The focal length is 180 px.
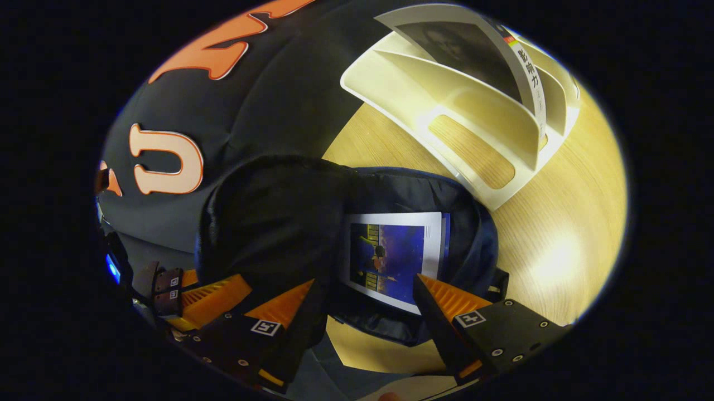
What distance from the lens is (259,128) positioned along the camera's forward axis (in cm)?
36.5

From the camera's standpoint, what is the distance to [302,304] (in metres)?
0.099

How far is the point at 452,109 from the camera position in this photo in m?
0.230

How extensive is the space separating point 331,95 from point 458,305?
19.89 inches

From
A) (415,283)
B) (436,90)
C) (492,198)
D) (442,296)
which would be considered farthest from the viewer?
(436,90)

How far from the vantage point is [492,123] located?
18.0 cm

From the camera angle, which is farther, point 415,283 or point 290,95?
point 290,95

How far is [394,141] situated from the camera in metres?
0.347

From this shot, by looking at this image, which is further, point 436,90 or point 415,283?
point 436,90

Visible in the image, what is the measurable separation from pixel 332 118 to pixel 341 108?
4.2 cm

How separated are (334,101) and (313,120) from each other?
3.20 inches

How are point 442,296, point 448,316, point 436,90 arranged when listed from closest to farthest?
point 448,316 → point 442,296 → point 436,90

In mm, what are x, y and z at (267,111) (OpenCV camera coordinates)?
(-219, -257, 335)

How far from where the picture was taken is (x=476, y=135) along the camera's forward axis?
20.3cm

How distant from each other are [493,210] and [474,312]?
173mm

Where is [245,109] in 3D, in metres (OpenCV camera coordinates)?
(-0.264, -0.254, 0.299)

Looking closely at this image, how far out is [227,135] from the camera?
1.070 ft

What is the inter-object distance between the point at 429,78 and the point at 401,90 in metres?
0.059

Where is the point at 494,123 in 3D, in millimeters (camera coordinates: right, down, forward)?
(200, -136, 178)

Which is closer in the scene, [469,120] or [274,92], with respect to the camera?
[469,120]

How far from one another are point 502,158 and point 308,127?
0.457 m

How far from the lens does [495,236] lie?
0.502ft

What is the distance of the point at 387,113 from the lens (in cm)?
14.0
